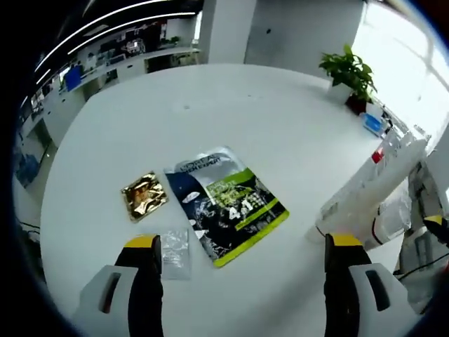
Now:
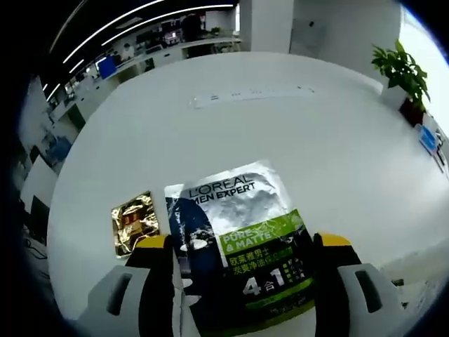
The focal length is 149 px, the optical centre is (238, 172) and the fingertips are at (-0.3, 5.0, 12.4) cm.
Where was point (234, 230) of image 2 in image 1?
[214, 182]
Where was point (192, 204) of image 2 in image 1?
[184, 174]
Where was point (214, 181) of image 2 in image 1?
[195, 160]
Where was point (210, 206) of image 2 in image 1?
[196, 173]
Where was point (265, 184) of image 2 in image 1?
[226, 158]
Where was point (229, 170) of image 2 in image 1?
[203, 152]
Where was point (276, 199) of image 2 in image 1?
[234, 164]
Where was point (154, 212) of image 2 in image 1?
[159, 182]
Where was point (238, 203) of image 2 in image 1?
[212, 169]
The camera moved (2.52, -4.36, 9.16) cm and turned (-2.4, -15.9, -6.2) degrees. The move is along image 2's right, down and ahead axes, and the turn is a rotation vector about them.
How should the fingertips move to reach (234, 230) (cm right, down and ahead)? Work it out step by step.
Match in image 1: (214, 182)
Lens distortion: small
Corrected for the turn = (214, 182) rotated by (2.4, 15.9, 6.2) degrees = (255, 175)
Disparity in y = 175 - 230 = -55 px
Pixels from centre = 175 - 172 = 3 px
Depth = (focal length * move down - pixels from centre * move ahead) / disparity = (149 * (-4.36) - 3 * 9.16) / (-55) = (-649.64 - 27.48) / (-55) = -677.12 / (-55) = 12.3 cm
Right of the camera ≈ -0.4 cm
Down from the camera ≈ 5.1 cm
From the fingertips = (right, down, depth) - fingertips = (-0.4, 5.1, 12.3) - (-0.3, 5.0, 12.4) = (-0.1, 0.1, -0.1) cm
If I closed now, would that point be between the fingertips? yes
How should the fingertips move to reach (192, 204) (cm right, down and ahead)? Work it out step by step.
Match in image 1: (184, 174)
Lens distortion: too large to triangulate
Depth by eye ≈ 13.2 cm
Right of the camera ≈ -4.3 cm
Down from the camera ≈ 3.0 cm
From the fingertips = (right, down, depth) - fingertips = (-4.3, 3.0, 13.2) - (-0.3, 5.0, 12.4) = (-4.0, -2.0, 0.8) cm
If I closed now, would that point be between the fingertips? no
